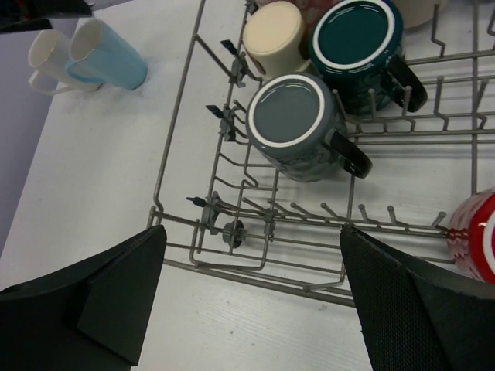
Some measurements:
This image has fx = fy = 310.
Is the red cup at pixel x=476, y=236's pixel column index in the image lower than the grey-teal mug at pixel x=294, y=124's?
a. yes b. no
b
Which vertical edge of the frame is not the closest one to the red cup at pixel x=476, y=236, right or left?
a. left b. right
a
